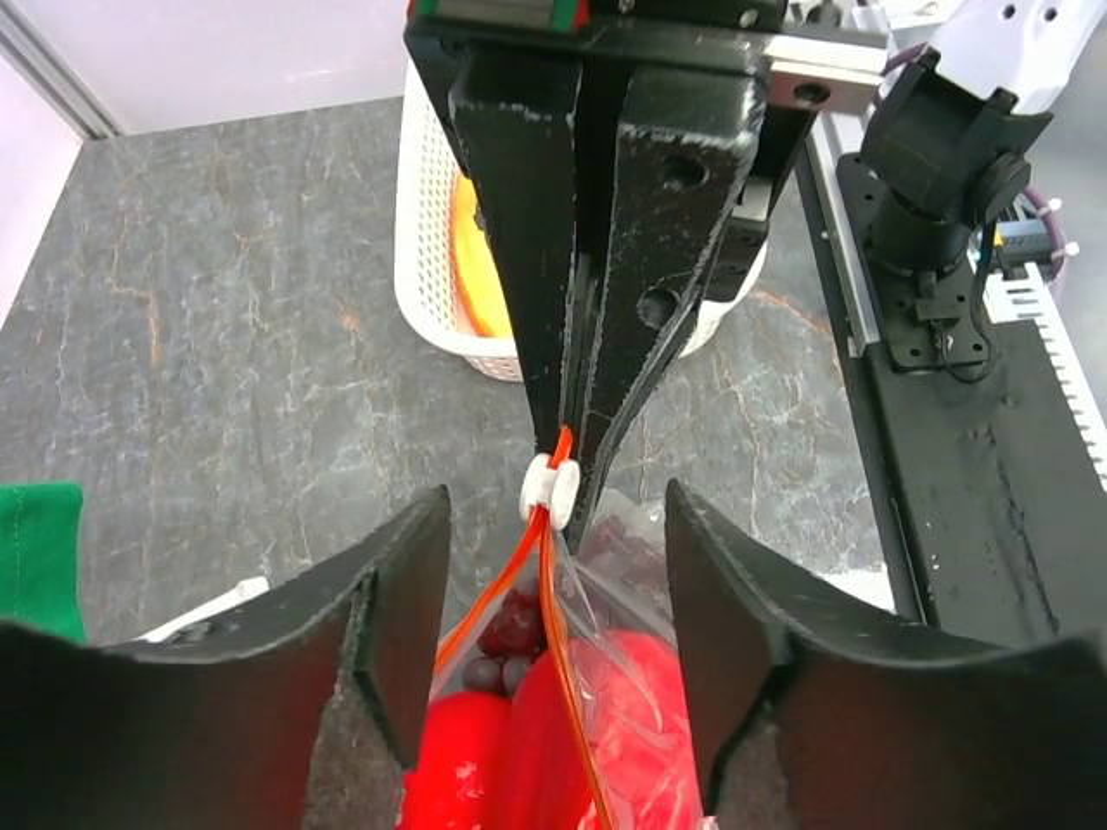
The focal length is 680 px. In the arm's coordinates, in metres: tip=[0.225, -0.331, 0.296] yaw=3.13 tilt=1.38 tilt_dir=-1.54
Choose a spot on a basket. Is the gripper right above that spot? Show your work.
Basket: at (433, 310)
Going straight down, the gripper lands at: (562, 513)
Error right in the picture ≈ -0.131 m
Error up in the picture ≈ 0.232 m
Picture right, in the arm's axes = (cos(yaw), sin(yaw)) = (cos(3.13), sin(3.13)) = (-1.000, 0.012)
Picture up, in the arm's axes = (-sin(yaw), cos(yaw)) = (-0.012, -1.000)
Move = error right × picture right + error up × picture up = -0.131 × (-1.000, 0.012) + 0.232 × (-0.012, -1.000) = (0.128, -0.234) m
New position = tip + move = (0.225, -0.331) + (0.128, -0.234) = (0.353, -0.565) m
Length of the move = √(0.128² + (-0.234)²) = 0.267 m
Lined up (within 0.02 m)? 0.267 ≥ 0.02, so no
